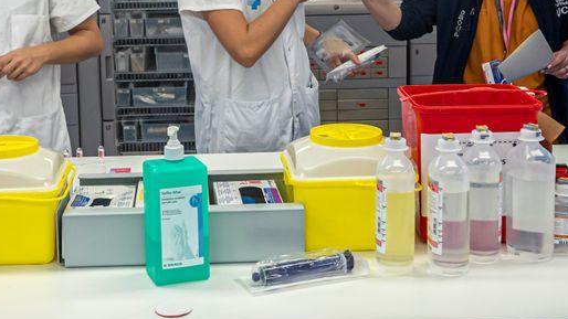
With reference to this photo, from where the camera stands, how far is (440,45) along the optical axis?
317 cm

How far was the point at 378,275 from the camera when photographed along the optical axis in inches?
81.1

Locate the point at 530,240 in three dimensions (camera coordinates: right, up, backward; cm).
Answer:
(48, -16, -215)

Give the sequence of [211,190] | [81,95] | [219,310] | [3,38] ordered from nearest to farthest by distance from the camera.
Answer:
[219,310] < [211,190] < [3,38] < [81,95]

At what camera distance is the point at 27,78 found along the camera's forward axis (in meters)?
2.99

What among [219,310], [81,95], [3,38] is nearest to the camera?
[219,310]

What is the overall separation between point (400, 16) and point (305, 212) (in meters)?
1.29

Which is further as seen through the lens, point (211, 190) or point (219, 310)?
point (211, 190)

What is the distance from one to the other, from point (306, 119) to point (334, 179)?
1137mm

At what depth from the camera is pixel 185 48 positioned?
5.19 m

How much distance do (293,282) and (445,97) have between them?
0.61 metres

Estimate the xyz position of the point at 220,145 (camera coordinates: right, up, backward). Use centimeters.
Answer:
(-19, 4, -320)

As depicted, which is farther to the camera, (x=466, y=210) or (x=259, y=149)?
(x=259, y=149)

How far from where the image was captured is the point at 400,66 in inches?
203

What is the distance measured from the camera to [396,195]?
2027mm

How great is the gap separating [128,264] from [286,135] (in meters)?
1.17

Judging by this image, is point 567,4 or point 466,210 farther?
point 567,4

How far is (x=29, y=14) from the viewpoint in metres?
3.00

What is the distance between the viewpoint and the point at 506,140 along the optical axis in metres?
2.19

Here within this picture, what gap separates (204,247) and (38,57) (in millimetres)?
1068

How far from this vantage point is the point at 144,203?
2.13 meters

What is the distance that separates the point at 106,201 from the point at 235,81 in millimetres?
1014

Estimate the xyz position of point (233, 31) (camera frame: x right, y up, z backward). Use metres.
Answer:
(-0.14, 0.36, -2.98)
